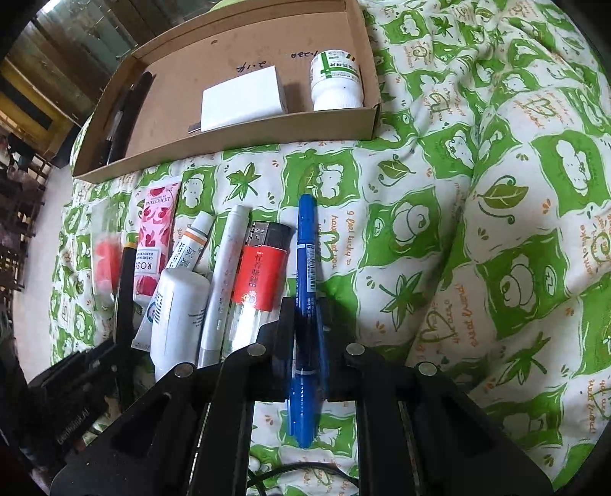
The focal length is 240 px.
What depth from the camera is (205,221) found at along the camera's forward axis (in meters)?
0.139

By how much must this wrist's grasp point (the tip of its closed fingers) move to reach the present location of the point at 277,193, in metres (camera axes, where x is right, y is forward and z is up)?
(-0.016, 0.004, 0.069)

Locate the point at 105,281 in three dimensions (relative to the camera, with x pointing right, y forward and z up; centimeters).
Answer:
(-16.6, 14.5, -2.7)

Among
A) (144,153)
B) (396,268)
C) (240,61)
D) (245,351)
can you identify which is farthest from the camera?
(240,61)

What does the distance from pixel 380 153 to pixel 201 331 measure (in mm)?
143

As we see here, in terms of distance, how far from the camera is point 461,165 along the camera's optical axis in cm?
10.8

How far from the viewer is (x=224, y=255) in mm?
125

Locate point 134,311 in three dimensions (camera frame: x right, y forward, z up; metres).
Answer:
(-0.126, 0.139, -0.046)

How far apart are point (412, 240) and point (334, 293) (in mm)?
46

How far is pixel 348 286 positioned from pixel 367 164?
2.66 inches

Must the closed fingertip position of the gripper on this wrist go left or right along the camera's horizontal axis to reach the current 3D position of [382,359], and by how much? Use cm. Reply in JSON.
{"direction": "right", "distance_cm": 2.5}

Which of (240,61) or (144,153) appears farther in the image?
(240,61)

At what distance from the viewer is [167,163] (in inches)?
6.27

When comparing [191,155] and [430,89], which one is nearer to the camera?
[430,89]

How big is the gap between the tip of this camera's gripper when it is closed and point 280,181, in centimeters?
7.8

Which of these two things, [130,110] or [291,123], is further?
[130,110]

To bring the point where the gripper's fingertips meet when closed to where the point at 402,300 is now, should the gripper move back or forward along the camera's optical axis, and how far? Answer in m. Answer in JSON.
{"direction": "back", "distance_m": 0.028}

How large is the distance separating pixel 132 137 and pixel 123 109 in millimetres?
73

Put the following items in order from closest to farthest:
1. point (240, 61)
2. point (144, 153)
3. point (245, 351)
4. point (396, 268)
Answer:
point (245, 351), point (396, 268), point (144, 153), point (240, 61)

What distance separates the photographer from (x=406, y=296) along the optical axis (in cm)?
10.2

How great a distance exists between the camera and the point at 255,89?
0.407ft

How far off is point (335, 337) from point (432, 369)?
3.8 centimetres

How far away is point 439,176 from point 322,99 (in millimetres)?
79

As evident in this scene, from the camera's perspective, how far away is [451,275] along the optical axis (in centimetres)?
9.1

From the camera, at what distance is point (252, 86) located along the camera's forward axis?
125mm

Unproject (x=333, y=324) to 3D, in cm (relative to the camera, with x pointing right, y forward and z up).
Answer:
(1.3, 9.2, -3.1)

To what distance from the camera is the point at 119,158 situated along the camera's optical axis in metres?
0.176
